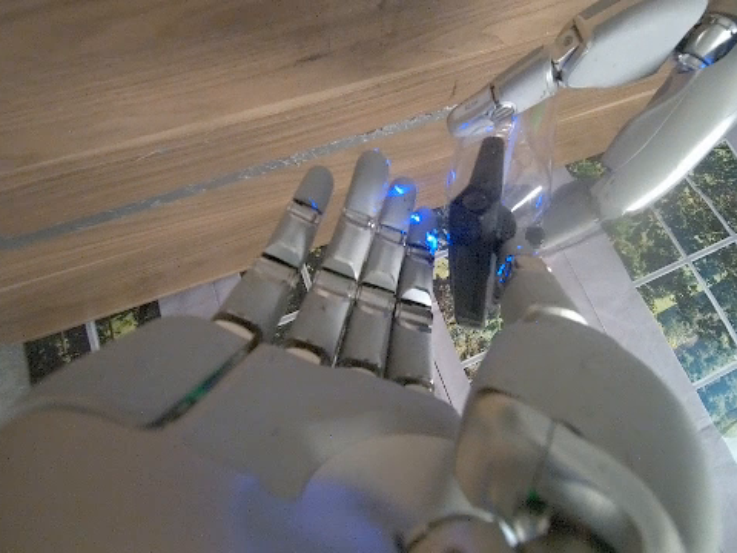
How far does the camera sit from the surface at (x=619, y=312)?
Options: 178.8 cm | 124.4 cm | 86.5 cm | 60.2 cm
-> 60.2 cm
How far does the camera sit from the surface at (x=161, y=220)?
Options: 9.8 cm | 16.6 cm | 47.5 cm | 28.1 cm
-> 47.5 cm
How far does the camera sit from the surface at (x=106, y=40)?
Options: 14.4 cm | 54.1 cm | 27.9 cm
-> 27.9 cm
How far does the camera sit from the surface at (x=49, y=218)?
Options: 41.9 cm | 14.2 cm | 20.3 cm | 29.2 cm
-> 41.9 cm
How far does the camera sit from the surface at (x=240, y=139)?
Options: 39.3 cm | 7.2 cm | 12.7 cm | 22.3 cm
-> 39.3 cm
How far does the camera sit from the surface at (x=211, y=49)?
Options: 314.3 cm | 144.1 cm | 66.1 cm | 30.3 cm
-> 30.3 cm
